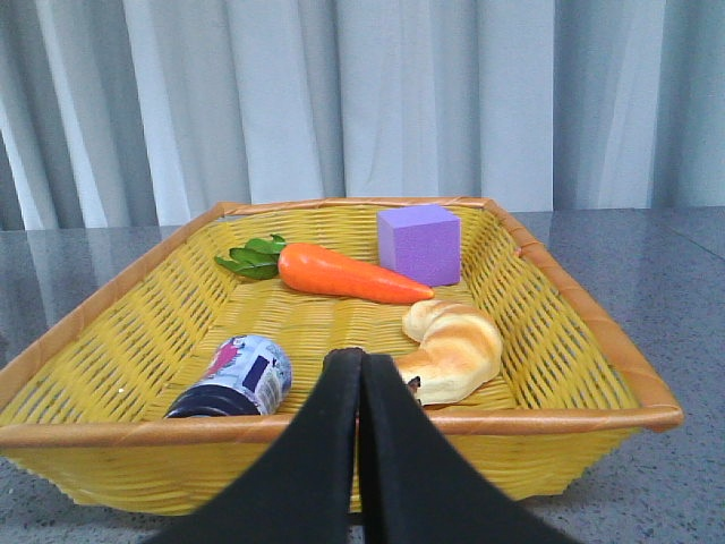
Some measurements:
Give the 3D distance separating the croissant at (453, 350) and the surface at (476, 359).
0.014 m

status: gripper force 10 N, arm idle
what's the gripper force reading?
10 N

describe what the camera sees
A yellow basket with a brown rim sits on a grey speckled surface in front of a pale curtain, holding a carrot, a purple block, a croissant, a can-like item and a dark object partly hidden by the black gripper.

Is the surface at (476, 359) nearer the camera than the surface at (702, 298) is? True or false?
True

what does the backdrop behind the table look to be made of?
It looks like pale fabric, hanging in folds like a curtain.

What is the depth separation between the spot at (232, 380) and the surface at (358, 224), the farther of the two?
0.291 m

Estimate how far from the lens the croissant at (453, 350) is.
0.320 m

